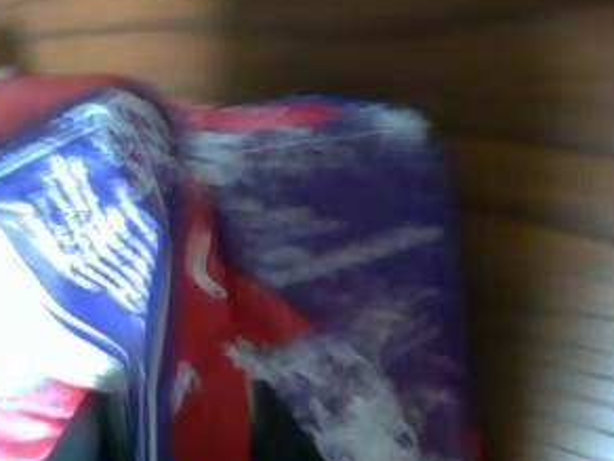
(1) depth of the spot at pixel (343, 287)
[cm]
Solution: 11.3cm.
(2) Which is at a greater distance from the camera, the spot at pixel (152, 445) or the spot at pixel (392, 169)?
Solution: The spot at pixel (392, 169).
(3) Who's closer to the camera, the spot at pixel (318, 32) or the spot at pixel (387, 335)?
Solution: The spot at pixel (387, 335).
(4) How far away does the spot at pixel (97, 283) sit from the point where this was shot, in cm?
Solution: 8.3cm.
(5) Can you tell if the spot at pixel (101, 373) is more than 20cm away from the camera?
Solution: No.
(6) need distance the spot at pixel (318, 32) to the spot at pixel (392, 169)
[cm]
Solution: 3.9cm.
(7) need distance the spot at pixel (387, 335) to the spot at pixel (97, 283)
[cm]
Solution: 5.5cm.
